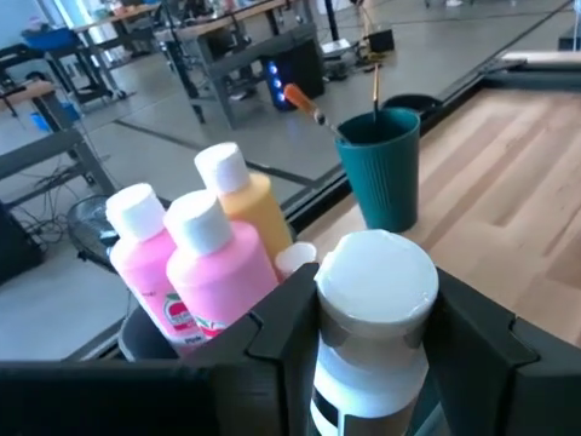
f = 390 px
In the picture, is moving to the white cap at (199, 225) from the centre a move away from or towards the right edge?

away from

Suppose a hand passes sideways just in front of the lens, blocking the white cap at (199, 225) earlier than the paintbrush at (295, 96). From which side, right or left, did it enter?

left

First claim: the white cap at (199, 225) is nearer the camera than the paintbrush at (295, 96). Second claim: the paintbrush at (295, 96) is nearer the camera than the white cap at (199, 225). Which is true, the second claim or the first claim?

the first claim

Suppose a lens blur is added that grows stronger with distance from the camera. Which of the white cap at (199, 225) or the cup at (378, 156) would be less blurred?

the white cap

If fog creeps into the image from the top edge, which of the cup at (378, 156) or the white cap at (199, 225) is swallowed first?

the cup

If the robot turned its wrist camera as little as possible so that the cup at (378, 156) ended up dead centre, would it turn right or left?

right

